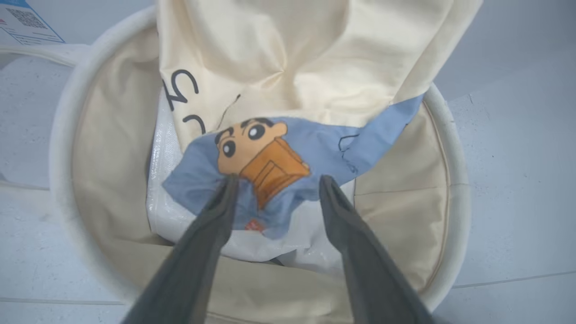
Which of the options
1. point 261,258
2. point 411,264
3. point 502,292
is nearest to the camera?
point 411,264

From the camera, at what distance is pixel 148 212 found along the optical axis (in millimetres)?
215

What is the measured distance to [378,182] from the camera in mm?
245

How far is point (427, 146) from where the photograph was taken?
20.0 cm

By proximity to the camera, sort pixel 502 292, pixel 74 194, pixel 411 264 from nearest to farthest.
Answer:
pixel 74 194
pixel 411 264
pixel 502 292

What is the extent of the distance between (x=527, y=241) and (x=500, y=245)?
0.127 m

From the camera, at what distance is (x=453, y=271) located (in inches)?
6.35

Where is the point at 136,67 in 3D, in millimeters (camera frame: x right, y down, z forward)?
(-126, -75, 181)

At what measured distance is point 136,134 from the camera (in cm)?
20.5

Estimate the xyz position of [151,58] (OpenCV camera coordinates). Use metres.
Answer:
(-0.112, -0.081, 0.178)

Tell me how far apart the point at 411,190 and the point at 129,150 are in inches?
10.57

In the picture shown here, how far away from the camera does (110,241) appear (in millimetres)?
165

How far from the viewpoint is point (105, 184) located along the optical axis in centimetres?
17.4

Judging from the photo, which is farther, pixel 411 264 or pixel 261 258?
pixel 261 258

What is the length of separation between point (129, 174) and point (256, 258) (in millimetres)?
152

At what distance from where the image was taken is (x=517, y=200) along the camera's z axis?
1.822 feet

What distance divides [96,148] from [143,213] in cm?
7.7

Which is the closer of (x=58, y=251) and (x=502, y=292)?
(x=58, y=251)

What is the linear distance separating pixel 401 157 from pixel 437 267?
4.00 inches

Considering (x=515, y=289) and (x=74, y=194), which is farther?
(x=515, y=289)

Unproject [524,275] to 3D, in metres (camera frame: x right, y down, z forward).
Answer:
(0.599, 0.300, 0.512)

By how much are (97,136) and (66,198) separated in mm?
52

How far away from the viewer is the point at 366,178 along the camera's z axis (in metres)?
0.257
